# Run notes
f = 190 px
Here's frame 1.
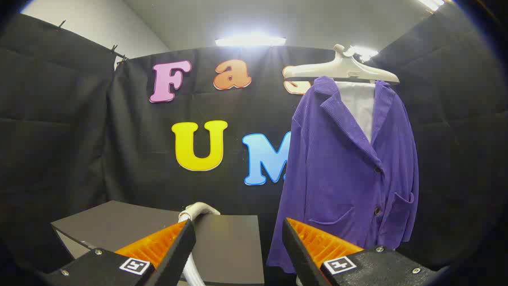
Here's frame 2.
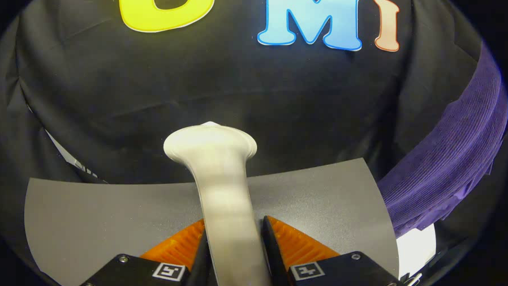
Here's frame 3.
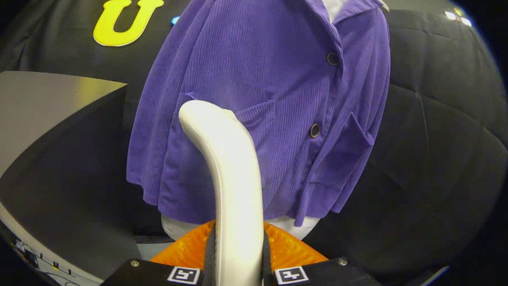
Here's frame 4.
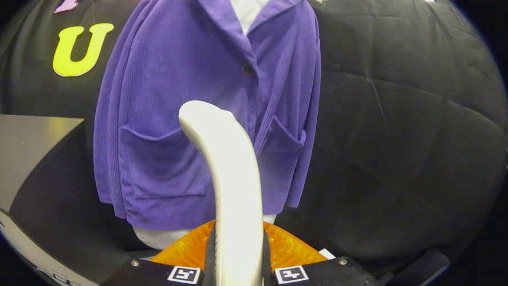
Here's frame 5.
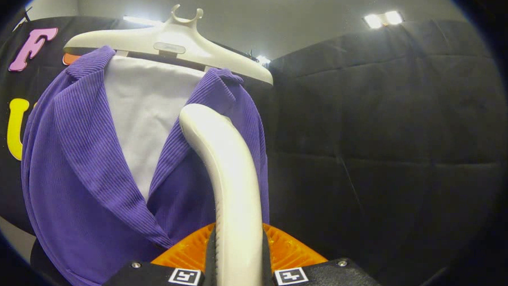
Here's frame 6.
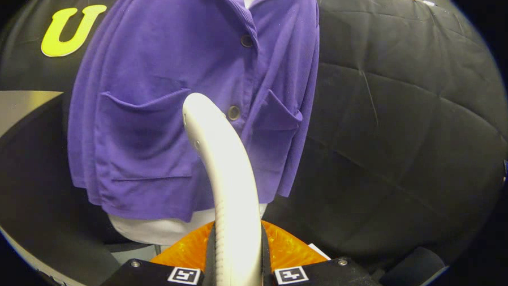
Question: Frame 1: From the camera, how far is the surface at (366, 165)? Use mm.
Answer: The camera is 386mm from the surface at (366, 165).

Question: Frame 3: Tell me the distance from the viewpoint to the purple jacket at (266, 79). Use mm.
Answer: About 239mm from the camera.

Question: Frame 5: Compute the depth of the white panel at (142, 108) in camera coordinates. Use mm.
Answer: I'd estimate 184mm.

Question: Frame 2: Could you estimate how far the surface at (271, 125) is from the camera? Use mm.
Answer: The surface at (271, 125) sits about 726mm away.

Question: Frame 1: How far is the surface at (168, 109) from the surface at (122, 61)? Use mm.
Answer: About 605mm, straight-line.

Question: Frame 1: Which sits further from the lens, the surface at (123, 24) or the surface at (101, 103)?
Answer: That's the surface at (123, 24).

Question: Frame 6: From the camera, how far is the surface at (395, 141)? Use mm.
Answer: I'd estimate 446mm.

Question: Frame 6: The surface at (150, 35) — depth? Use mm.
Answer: I'd estimate 128mm.

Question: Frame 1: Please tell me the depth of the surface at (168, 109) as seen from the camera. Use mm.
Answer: 1002mm.

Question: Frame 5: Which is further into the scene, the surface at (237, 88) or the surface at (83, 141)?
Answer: It would be the surface at (237, 88).

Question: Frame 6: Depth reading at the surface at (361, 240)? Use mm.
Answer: Looks like 518mm.

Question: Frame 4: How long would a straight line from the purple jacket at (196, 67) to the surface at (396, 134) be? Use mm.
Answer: Approximately 653mm.

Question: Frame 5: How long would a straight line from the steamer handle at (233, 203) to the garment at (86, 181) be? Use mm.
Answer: About 148mm apart.

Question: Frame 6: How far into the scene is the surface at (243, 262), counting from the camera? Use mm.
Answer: Looks like 84mm.

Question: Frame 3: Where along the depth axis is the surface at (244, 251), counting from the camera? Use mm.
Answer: Roughly 93mm.

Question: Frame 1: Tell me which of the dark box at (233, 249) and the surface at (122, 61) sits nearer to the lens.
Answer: the dark box at (233, 249)

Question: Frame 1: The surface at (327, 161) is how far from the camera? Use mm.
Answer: About 404mm.

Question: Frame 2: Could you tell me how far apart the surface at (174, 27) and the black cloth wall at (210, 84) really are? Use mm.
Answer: roughly 245mm

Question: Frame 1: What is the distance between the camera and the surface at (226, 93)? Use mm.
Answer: I'd estimate 1055mm.

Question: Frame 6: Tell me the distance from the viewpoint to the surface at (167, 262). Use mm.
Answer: The depth is 71mm.

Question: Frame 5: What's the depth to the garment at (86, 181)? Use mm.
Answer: 120mm.

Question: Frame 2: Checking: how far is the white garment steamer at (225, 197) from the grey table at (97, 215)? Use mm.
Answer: Looks like 171mm.

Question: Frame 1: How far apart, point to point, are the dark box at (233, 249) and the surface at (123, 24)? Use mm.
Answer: About 2293mm, straight-line.

